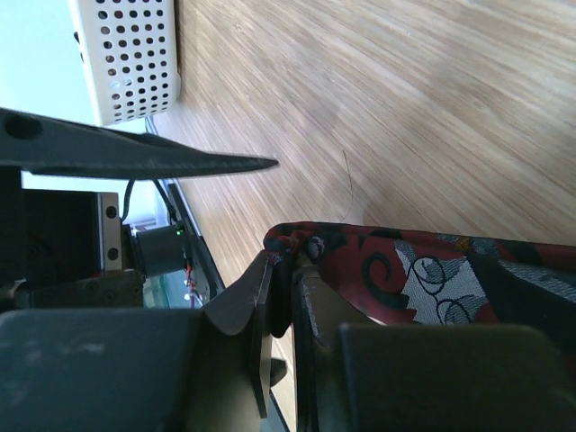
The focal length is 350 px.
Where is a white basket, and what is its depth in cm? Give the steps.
Position in the image: (127, 36)
Opposite edges: (84, 63), (175, 55)
Apparent size = √((175 − 84)² + (63 − 55)²) = 91 px
True size ≈ 8.1 cm
Depth = focal length × true size ÷ apparent size = 350 × 8.1 ÷ 91 = 31.2 cm
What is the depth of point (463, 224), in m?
0.105
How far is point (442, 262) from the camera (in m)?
0.098
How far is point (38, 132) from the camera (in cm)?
10.7
